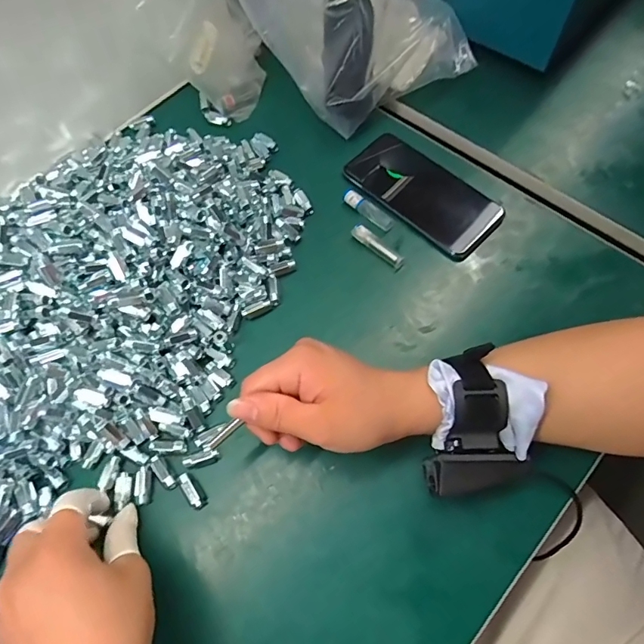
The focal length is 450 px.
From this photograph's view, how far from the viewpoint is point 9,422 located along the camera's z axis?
350 millimetres

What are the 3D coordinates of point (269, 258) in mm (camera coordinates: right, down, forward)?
(-49, -59, 418)

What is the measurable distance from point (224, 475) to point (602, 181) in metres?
0.457

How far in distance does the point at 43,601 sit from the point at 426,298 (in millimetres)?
346

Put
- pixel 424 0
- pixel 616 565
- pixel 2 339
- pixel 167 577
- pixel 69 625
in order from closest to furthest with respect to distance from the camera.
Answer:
pixel 69 625 < pixel 167 577 < pixel 2 339 < pixel 616 565 < pixel 424 0

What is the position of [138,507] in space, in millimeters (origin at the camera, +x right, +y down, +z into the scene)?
(-141, 142, 344)

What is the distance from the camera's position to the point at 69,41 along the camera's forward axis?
0.454 meters

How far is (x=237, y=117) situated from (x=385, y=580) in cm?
48.0

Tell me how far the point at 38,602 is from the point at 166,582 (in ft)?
0.315

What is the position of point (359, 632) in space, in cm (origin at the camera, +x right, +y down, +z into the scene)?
(2.6, 21.2, 30.6)

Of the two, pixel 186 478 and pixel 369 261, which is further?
pixel 369 261

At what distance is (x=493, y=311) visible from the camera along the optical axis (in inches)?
15.53

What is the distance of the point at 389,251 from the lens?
419 mm

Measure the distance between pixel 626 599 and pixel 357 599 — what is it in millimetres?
272

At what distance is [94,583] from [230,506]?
10.5 cm

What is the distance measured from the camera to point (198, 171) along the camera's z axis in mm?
435

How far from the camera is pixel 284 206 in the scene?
1.460 feet

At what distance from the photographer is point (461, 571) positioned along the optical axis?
0.315 meters

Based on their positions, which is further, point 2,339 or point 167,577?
point 2,339

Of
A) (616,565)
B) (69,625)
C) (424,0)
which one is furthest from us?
(424,0)

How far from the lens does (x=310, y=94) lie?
48.5 cm

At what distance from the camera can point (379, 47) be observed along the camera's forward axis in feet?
1.511

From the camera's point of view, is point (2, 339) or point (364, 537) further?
point (2, 339)
